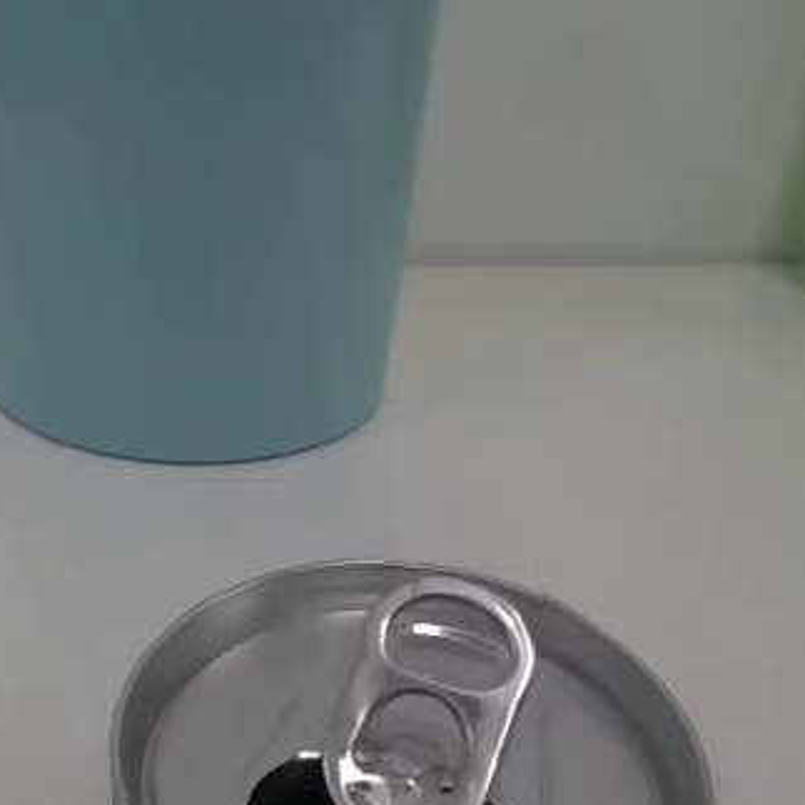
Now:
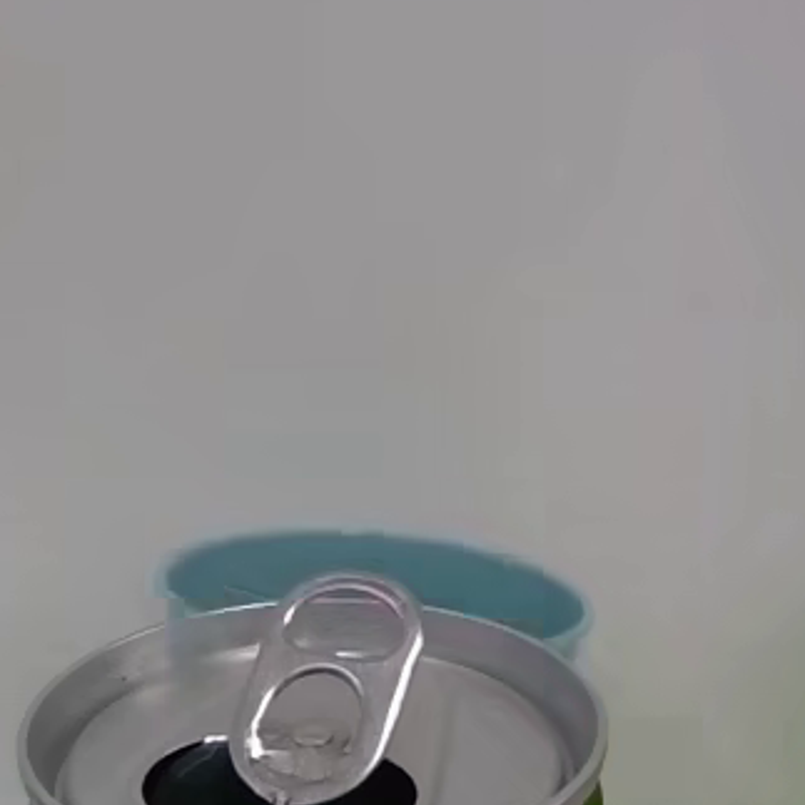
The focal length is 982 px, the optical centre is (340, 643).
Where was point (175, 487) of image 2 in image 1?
out of view
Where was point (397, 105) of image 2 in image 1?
out of view
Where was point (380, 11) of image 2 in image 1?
out of view
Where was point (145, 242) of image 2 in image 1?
out of view
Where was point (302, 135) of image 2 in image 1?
out of view
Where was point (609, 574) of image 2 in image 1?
out of view
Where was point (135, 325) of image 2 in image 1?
out of view
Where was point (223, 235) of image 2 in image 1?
out of view
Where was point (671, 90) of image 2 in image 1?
out of view
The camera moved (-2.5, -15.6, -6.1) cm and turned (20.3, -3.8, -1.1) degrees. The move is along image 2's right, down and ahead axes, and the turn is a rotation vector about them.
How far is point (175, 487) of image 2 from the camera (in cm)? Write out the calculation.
In image 1: out of view, so can't triangulate
Estimated depth ~ 45.9 cm
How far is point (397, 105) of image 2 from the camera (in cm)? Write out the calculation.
In image 1: out of view, so can't triangulate
Estimated depth ~ 41.9 cm
